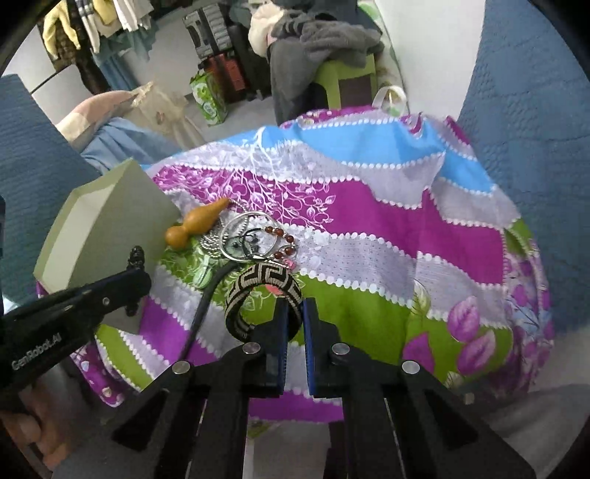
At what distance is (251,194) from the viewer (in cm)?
27.1

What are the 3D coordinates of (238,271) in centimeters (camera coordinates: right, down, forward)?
(-5.5, 2.6, 22.2)

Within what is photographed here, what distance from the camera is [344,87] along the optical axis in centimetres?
53.0

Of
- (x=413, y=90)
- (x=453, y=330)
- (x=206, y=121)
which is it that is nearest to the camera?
(x=453, y=330)

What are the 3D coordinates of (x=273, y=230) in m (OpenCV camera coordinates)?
(-0.020, -0.016, 0.231)

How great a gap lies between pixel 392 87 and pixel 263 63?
1.102 m

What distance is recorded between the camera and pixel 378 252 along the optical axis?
19.1cm

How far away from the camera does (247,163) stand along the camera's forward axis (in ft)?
0.952

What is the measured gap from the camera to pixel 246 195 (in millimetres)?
270

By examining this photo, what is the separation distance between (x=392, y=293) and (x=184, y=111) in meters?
0.920

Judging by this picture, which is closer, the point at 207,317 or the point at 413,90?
the point at 207,317

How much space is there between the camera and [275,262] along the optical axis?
21.5cm

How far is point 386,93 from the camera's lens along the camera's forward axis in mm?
430

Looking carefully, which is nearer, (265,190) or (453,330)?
(453,330)

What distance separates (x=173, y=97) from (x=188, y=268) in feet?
2.613

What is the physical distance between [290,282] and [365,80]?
0.739 metres

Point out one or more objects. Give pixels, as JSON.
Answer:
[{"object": "black-and-cream patterned bangle", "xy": [254, 287]}]

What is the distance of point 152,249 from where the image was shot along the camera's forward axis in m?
0.235
